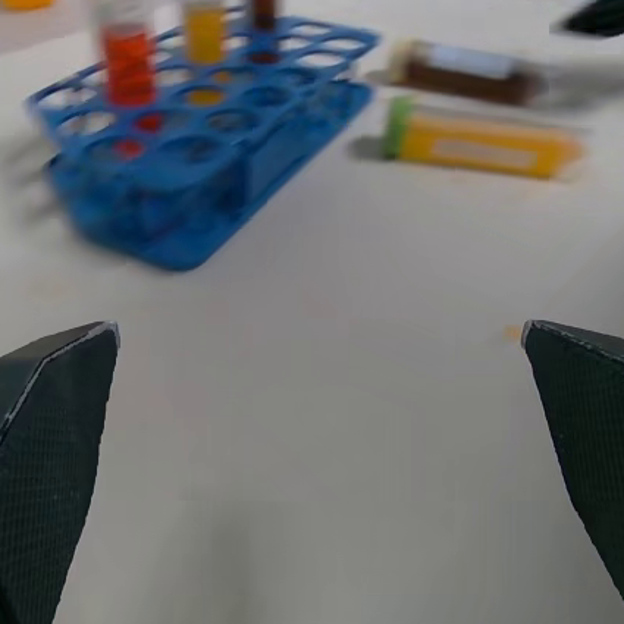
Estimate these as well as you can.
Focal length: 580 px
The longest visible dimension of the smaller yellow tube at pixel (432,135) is 10.9 cm.
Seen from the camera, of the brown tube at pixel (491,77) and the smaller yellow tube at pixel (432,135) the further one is the brown tube.
